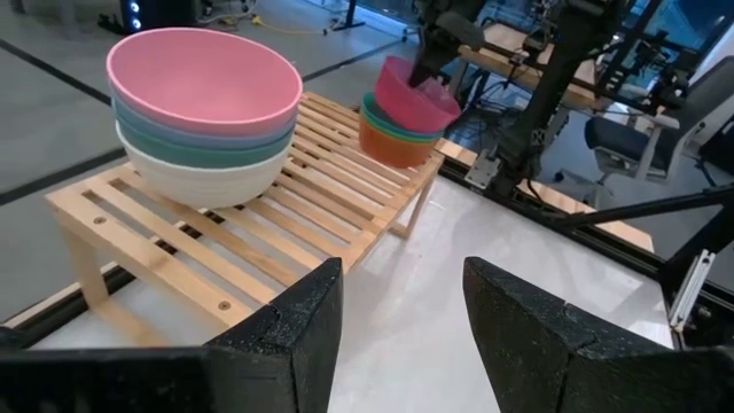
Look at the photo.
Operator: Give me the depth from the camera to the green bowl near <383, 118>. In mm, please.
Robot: Around 475mm
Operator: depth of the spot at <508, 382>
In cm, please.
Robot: Around 8.0cm
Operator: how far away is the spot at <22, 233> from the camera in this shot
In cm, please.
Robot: Around 141.4cm
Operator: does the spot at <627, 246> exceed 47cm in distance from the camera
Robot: Yes
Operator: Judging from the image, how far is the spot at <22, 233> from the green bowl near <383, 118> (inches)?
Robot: Around 65.5in
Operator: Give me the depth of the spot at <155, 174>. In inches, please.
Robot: Around 11.7in
